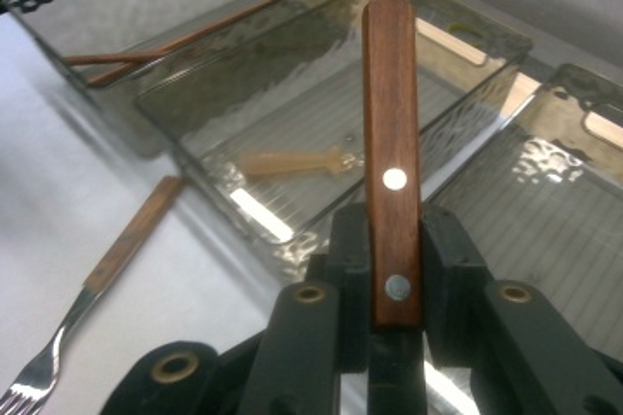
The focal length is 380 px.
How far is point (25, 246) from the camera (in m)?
0.27
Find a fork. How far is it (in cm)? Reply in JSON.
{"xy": [25, 396], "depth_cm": 21.7}
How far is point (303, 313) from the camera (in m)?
0.06
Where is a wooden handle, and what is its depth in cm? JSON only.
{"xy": [142, 223], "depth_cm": 27.0}
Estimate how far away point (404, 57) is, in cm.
9.5
